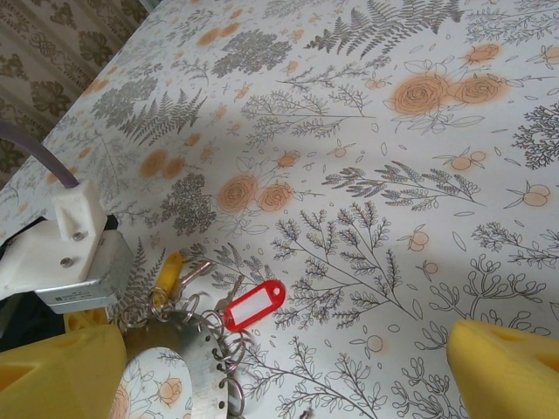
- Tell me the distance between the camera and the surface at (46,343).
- 7.9 cm.
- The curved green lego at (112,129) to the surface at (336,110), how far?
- Not in the image.
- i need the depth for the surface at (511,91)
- 23.7 cm.
